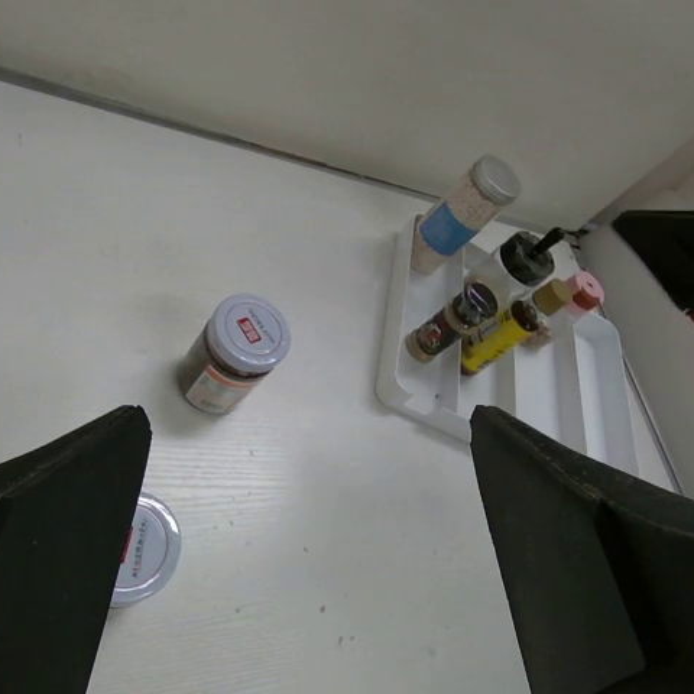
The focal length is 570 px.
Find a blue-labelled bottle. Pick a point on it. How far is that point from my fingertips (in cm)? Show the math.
Where the fingertips would meet: at (308, 416), depth ≈ 14.9 cm
Blue-labelled bottle: at (464, 211), depth ≈ 60.9 cm
Forward = object depth − fingertip depth = 60.9 − 14.9 = 46.0 cm
Right of the fingertips ≈ 15.0 cm
Down from the fingertips ≈ -17.1 cm
Total distance = √(forward² + right² + down²) = √(46.0² + 15.0² + (-17.1)²) = 51.3 cm
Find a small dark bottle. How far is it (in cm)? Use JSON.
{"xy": [450, 321], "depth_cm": 56.6}
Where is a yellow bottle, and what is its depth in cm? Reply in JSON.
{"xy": [500, 336], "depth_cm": 58.7}
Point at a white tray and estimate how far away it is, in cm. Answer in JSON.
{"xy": [573, 391], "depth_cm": 70.8}
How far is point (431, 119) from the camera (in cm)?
68.8
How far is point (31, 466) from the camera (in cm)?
9.9
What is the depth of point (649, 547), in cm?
6.7
